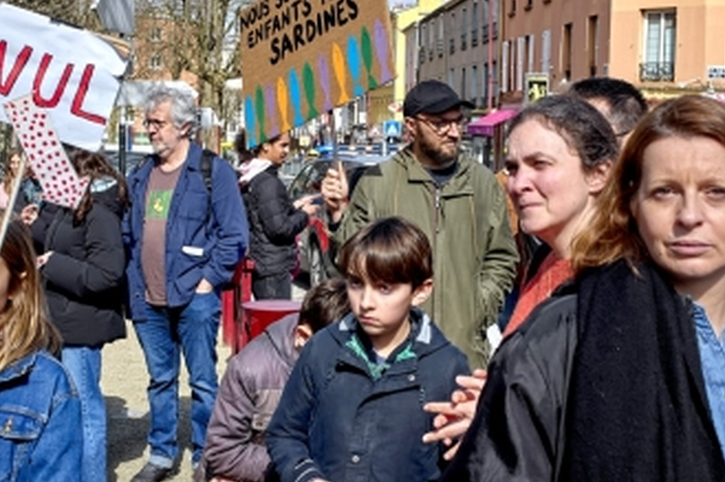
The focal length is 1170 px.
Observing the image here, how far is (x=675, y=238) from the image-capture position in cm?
206

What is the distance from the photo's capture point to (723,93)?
36922mm

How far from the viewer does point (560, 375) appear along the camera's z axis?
1.90m

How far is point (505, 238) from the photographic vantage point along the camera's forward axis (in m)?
5.34

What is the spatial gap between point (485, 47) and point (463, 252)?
5695cm

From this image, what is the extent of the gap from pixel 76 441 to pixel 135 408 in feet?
21.1

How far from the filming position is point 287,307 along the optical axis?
5802 millimetres

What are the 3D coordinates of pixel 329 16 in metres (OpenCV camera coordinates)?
(-0.17, -1.15, 5.97)

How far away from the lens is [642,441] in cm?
182

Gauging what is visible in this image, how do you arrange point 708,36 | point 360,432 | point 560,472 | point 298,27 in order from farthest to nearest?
point 708,36
point 298,27
point 360,432
point 560,472

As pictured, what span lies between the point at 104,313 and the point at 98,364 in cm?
38

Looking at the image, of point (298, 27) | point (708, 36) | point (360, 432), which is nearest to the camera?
point (360, 432)

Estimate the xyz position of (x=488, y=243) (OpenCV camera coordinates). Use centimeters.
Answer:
(57, 1, 531)

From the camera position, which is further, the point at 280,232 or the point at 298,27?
the point at 280,232

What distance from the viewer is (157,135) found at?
6.83 m

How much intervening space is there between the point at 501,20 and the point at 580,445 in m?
55.2

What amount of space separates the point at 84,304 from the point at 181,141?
1.14 meters

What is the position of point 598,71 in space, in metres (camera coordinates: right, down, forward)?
(8.39, -6.04, 41.55)

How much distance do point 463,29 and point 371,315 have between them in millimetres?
65067

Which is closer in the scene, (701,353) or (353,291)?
(701,353)

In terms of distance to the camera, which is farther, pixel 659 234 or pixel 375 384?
pixel 375 384

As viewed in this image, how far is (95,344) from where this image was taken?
6522 mm

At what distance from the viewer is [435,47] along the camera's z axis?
76.2 m
